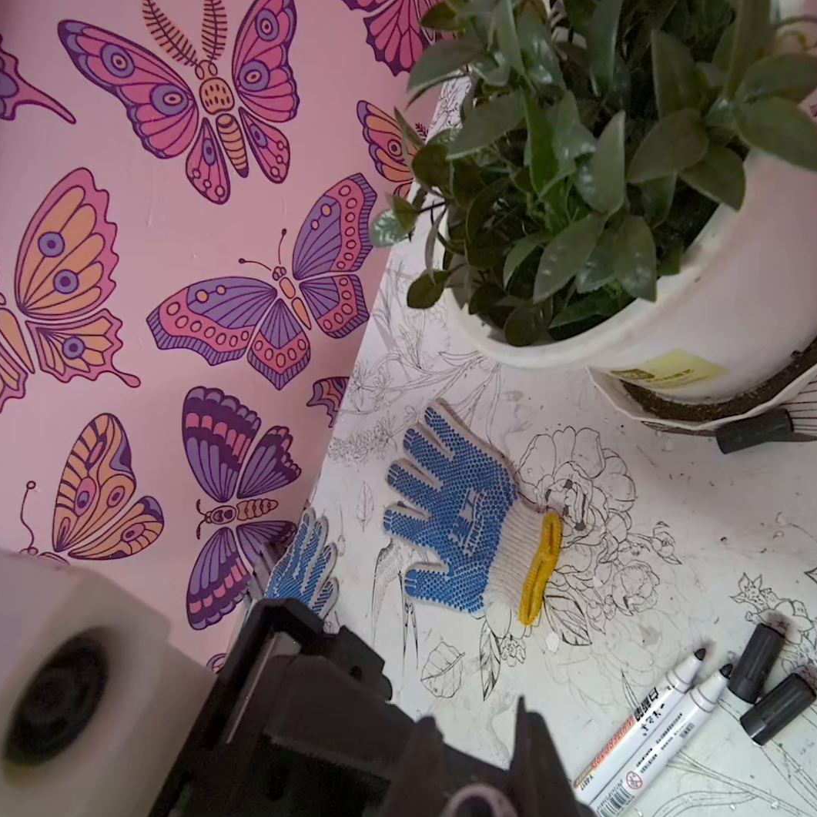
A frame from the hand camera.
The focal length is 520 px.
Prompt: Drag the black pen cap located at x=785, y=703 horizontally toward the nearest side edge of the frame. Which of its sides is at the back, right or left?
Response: left

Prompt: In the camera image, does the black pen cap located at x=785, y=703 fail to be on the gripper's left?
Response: yes

